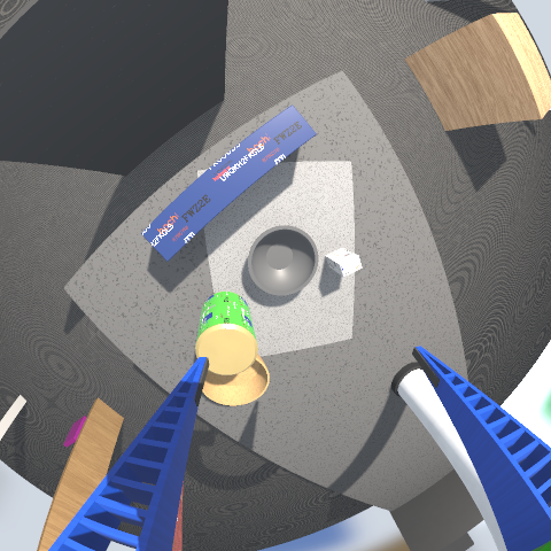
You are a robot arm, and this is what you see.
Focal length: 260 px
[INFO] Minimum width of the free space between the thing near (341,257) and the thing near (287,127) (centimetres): 15.3
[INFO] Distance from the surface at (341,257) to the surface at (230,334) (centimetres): 18.8
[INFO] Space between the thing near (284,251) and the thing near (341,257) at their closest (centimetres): 2.3
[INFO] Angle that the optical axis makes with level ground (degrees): 70
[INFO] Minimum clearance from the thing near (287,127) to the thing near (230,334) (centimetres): 8.3
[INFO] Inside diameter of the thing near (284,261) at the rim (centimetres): 8.8
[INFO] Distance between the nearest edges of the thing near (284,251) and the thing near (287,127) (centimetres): 5.7
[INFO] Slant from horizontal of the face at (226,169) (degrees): 0
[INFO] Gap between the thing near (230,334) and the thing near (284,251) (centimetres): 3.3
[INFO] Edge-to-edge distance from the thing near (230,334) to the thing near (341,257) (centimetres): 13.8
